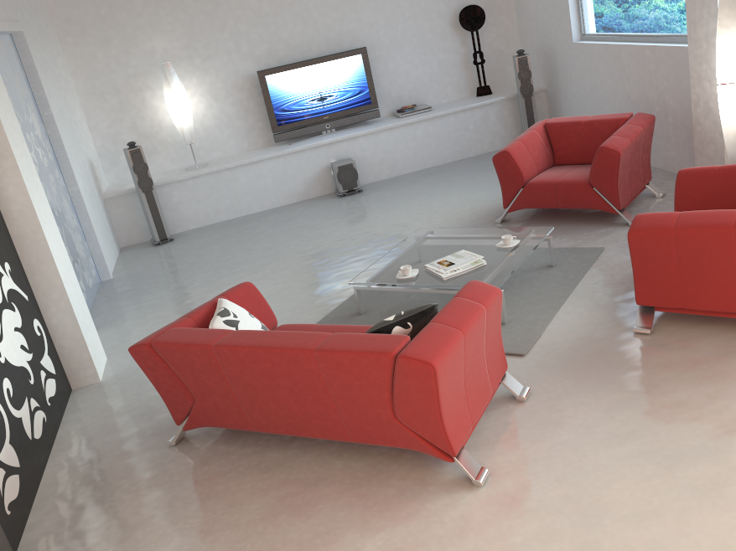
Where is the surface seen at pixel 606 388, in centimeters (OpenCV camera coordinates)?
(126, 60, 390)

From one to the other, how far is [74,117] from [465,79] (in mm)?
4785

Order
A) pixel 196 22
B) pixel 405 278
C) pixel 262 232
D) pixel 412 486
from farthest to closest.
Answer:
pixel 196 22 → pixel 262 232 → pixel 405 278 → pixel 412 486

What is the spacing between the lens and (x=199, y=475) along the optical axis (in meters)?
3.98

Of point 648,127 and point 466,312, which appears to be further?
point 648,127

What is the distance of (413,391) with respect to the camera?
3.24m

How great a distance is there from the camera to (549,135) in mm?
6794

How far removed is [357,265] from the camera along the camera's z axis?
21.3 ft

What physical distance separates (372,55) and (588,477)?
7099 millimetres

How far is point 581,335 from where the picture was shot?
14.7ft

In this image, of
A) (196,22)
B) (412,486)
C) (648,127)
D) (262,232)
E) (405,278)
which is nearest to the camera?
(412,486)

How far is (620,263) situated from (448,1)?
5.25m

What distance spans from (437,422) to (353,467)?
0.66 m

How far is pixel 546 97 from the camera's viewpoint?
933 cm

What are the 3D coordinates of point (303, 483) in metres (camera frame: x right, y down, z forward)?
(-0.32, 1.03, 3.71)

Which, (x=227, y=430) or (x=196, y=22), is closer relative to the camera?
(x=227, y=430)

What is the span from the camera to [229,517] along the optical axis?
359cm

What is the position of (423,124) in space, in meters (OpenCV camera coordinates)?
(0.69, -1.86, 9.09)

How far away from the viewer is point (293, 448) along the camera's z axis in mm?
4020

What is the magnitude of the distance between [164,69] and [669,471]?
282 inches

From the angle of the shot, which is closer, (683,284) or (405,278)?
(683,284)

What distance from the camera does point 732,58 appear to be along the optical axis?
17.0 ft

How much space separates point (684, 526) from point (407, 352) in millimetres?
1287
